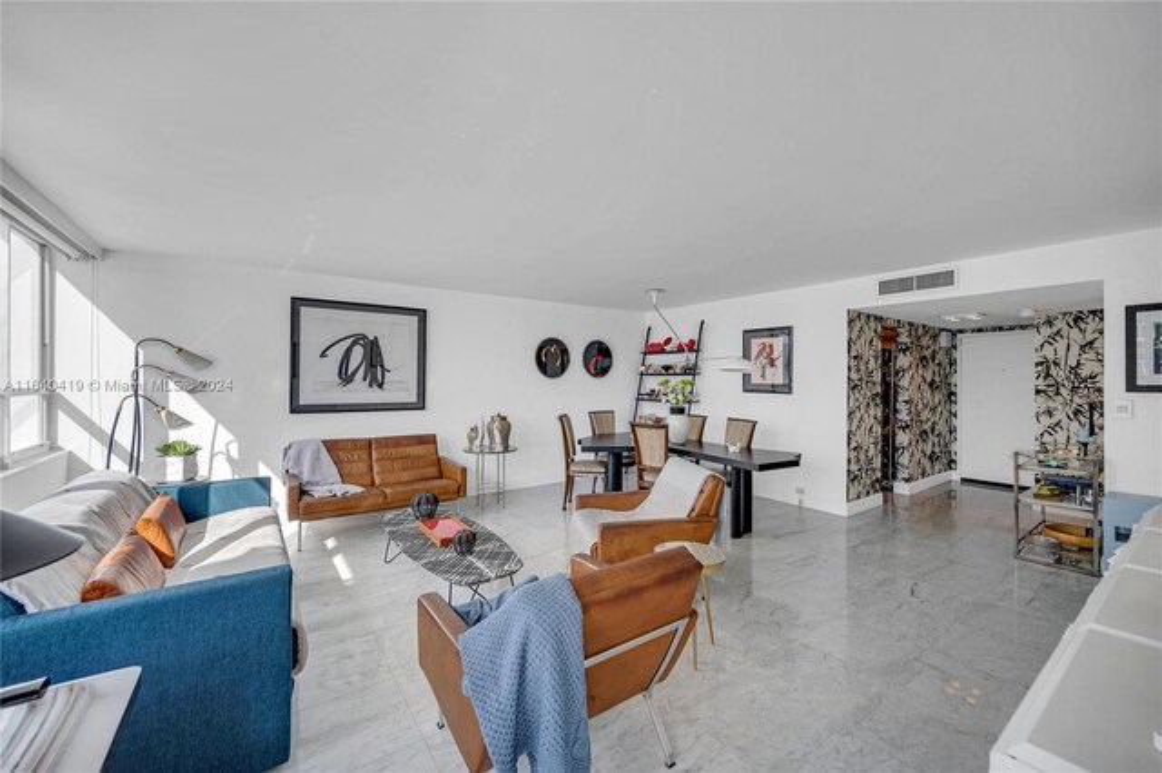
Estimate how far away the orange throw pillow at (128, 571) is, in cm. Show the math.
Edge pixels: (81, 588), (166, 571)
Actual span ≈ 34.3 cm
Span in the image = √((166 - 81)² + (588 - 571)²) = 87 px
Focal length ≈ 490 px
Distance = focal length × actual span / span in the image = 490 × 34.3 / 87 = 193.2 cm
